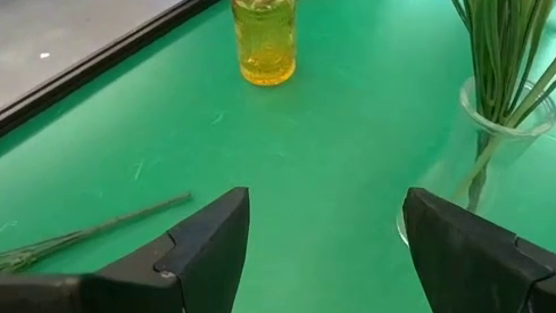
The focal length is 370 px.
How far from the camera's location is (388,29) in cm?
48.3

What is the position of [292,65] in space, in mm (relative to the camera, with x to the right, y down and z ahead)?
(17, -105, 420)

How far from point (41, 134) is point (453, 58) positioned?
478mm

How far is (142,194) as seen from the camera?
1.116ft

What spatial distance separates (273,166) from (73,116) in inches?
9.30

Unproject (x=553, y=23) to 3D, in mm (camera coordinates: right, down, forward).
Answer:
(367, -178, 474)

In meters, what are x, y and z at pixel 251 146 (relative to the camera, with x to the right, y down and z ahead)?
(-0.026, -0.011, 0.369)

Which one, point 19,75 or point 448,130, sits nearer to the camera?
point 448,130

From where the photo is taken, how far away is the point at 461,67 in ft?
1.407

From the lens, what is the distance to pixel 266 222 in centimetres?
31.7

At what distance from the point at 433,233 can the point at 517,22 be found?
14.1 centimetres

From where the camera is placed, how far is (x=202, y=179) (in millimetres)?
347

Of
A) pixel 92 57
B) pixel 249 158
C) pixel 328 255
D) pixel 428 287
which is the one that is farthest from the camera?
pixel 92 57

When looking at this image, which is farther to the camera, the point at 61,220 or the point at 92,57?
the point at 92,57

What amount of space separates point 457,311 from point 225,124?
1.092 ft

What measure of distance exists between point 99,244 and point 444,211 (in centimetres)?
30.0

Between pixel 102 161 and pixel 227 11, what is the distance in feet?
0.938

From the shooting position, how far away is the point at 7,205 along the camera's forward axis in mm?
339

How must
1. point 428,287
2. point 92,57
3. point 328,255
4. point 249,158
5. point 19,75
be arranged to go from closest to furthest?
point 428,287 → point 328,255 → point 249,158 → point 92,57 → point 19,75

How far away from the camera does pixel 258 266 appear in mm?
294

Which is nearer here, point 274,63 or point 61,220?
point 61,220

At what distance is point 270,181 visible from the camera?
1.125 ft

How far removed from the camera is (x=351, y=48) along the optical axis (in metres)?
0.459
